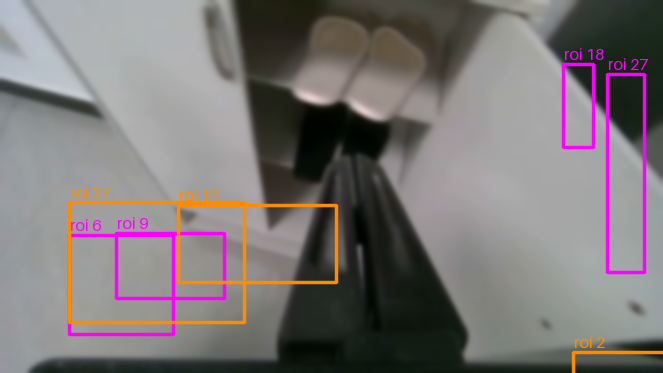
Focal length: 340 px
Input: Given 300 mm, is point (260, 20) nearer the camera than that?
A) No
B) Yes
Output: A
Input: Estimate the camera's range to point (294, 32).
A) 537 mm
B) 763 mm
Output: A
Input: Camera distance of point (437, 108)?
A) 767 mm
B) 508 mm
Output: B
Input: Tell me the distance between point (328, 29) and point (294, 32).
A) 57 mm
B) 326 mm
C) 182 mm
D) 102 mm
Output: A
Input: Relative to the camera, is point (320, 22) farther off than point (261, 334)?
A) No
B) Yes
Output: A
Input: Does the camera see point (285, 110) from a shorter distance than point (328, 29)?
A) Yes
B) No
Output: B
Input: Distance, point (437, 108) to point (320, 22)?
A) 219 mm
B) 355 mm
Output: A
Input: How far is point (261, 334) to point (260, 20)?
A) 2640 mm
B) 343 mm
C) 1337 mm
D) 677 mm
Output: D
